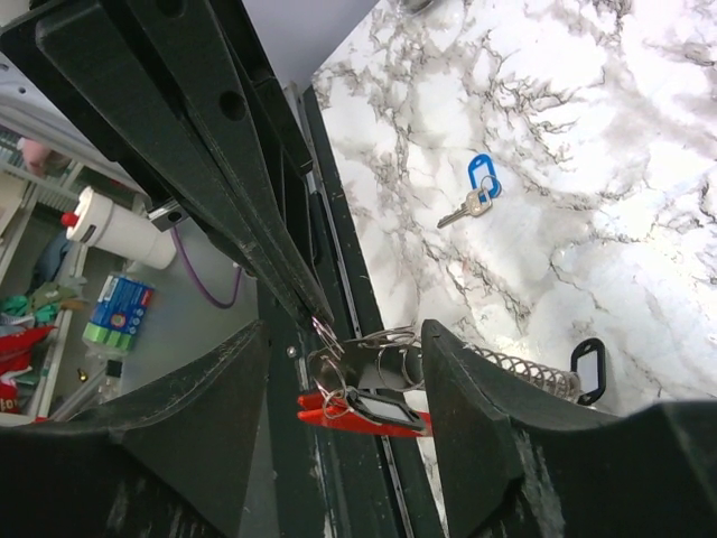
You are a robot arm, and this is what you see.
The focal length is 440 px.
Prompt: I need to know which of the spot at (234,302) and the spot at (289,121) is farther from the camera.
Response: That would be the spot at (234,302).

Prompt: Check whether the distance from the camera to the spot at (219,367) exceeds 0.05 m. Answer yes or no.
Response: Yes.

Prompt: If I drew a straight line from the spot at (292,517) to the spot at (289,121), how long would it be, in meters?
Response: The distance is about 0.337 m.

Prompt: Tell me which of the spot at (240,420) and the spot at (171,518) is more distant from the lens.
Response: That's the spot at (240,420).

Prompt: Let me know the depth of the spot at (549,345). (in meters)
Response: 0.287 m.

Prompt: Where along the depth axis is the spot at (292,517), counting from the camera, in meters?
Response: It's about 0.379 m away.

